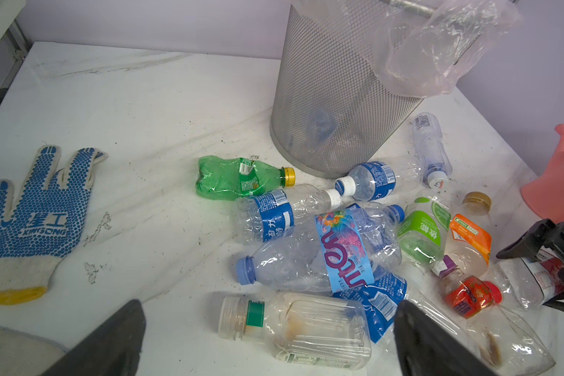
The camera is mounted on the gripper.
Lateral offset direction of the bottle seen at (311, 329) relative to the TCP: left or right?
Right.

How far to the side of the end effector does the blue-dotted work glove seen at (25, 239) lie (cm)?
Left by 29.9 centimeters.

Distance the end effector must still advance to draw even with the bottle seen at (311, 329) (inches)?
4.3 inches.

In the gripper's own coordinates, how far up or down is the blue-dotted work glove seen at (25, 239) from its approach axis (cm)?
Down by 11.5 centimeters.

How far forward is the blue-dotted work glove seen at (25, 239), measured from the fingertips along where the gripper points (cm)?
17.9 centimeters.

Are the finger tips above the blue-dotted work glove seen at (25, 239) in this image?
No.

